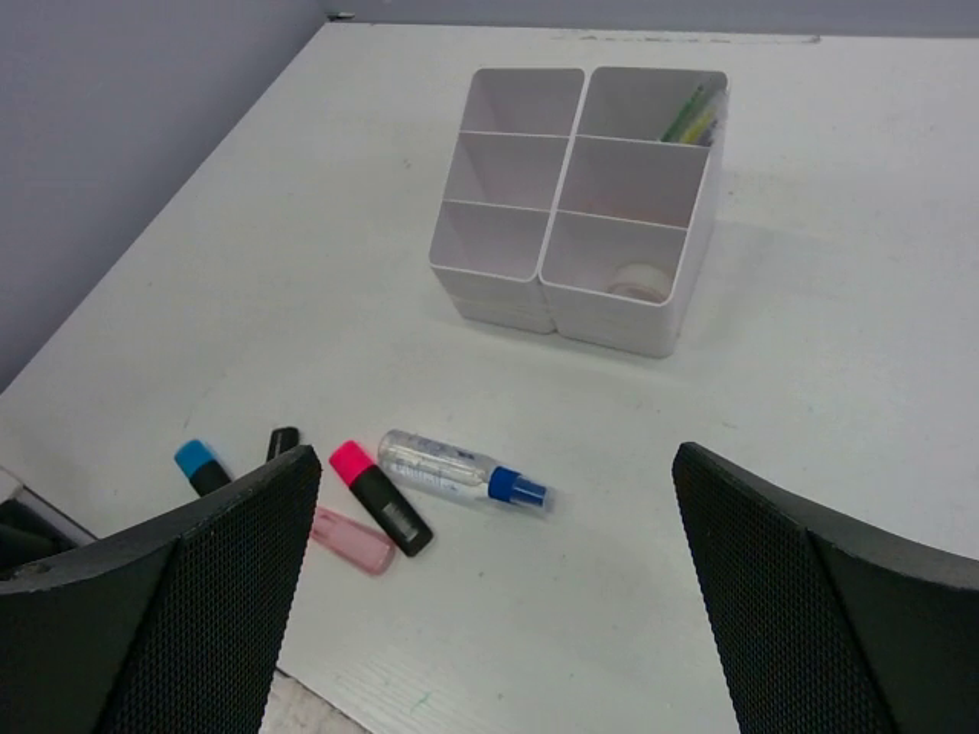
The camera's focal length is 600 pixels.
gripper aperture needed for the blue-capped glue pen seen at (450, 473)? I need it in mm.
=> Roughly 34 millimetres.
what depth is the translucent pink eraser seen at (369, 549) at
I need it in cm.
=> I'd estimate 42.0 centimetres.
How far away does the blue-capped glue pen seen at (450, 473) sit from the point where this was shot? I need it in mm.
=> Approximately 416 millimetres.
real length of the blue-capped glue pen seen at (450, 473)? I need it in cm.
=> Probably 13.0 centimetres.
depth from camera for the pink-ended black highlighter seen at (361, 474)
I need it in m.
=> It's roughly 0.446 metres from the lens.
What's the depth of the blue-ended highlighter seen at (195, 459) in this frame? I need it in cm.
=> 49.7 centimetres, roughly.
